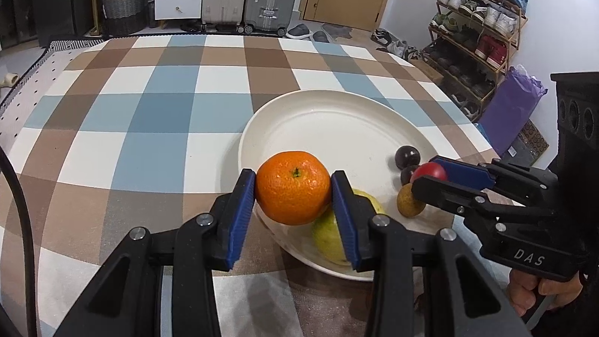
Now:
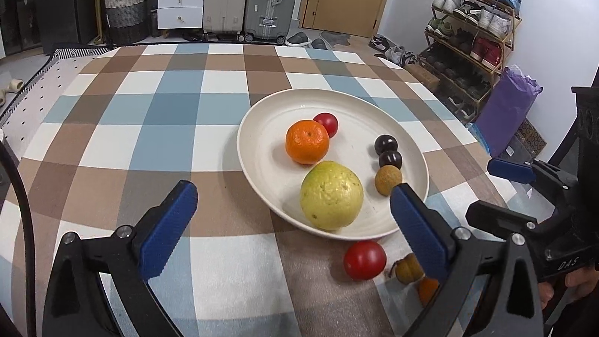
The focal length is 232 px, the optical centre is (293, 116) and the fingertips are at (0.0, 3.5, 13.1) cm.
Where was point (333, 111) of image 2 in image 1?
[348, 115]
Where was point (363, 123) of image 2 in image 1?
[382, 130]
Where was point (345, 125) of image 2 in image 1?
[362, 132]
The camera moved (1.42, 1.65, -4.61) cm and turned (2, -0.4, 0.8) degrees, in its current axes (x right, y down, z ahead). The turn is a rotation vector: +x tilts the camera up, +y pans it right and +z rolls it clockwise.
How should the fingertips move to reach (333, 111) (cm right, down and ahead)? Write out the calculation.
Match in image 1: (348, 115)
Lens distortion: small
Corrected for the turn = (348, 115) rotated by (-2, 0.4, -0.8) degrees = (350, 122)
Parallax in x = 350 - 333 = 17 px
Pixels from centre = 350 - 293 = 57 px
Depth = (focal length · move right - pixels from centre · move ahead) / parallax = (232 · 1.42 - 57 · (-4.61)) / 17 = (329.44 - (-262.77)) / 17 = 592.21 / 17 = 34.8 cm
Right of the camera = (x - centre x) · depth / focal length = (333 - 293) · 34.8 / 232 = 6.0 cm
Down from the camera = (y - centre y) · depth / focal length = (111 - 116) · 34.8 / 232 = -0.8 cm
Offset = (right, down, depth) - fingertips = (6.0, -0.8, 34.8) - (0.0, 3.5, 13.1) = (6.0, -4.3, 21.7) cm
If I closed now, would that point be between the fingertips? no
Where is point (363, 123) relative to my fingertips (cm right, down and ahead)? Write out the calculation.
Match in image 1: (382, 130)
Lens distortion: too large to triangulate
Depth ≈ 34.1 cm
Right of the camera ≈ 10.7 cm
Down from the camera ≈ 1.1 cm
Offset = (right, down, depth) - fingertips = (10.7, 1.1, 34.1) - (0.0, 3.5, 13.1) = (10.7, -2.4, 21.0) cm
If I closed now, would that point be between the fingertips? no
